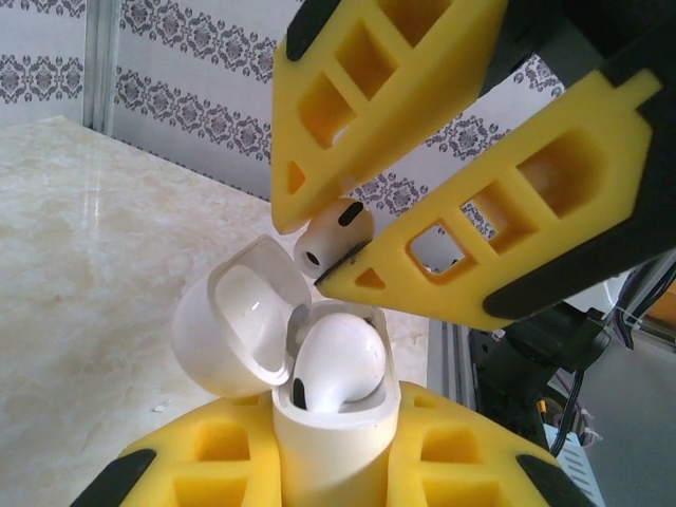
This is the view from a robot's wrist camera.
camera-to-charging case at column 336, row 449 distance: 6.1cm
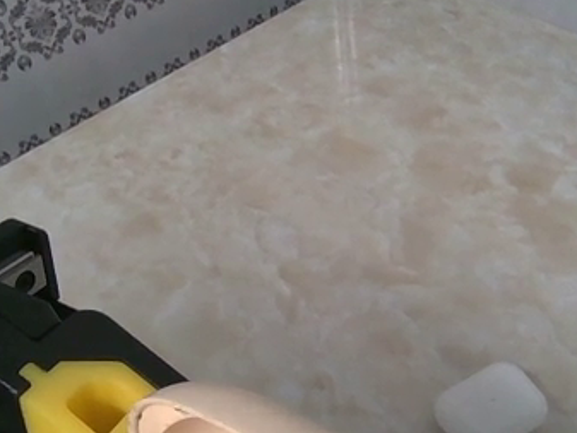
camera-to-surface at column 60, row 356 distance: 12.6cm
